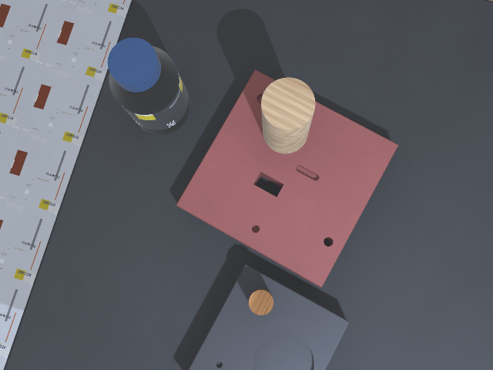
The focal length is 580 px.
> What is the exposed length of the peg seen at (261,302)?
Roughly 2.2 cm.
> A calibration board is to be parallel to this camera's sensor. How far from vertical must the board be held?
Roughly 81°.
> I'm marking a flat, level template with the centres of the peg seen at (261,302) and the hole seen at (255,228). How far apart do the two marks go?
Roughly 4.9 cm.
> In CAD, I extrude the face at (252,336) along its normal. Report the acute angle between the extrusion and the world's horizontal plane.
Roughly 90°.
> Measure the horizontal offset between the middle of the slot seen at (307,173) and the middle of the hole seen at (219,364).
Roughly 14.4 cm.
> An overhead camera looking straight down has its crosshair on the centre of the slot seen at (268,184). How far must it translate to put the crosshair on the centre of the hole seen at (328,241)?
Roughly 5.8 cm.
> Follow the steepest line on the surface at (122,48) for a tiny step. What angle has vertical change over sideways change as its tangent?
Roughly 0°.
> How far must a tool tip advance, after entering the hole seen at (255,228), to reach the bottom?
Roughly 0.6 cm.
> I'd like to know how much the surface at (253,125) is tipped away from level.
Roughly 0°.
